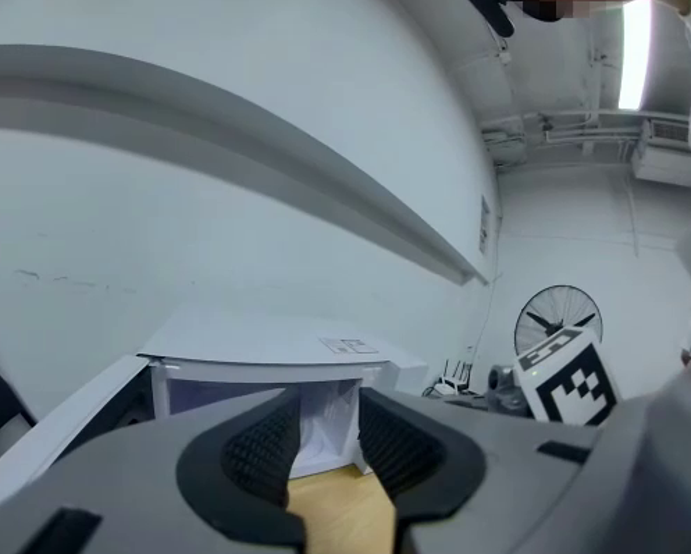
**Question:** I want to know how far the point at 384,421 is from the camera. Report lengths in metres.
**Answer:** 0.083 m

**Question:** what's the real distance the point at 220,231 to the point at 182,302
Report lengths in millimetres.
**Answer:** 239 mm

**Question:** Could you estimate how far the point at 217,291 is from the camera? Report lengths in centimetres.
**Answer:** 57.4 cm

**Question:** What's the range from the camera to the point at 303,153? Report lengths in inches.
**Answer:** 26.0 in

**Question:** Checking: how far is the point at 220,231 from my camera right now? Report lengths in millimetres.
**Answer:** 568 mm

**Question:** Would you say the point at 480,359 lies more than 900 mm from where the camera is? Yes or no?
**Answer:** yes

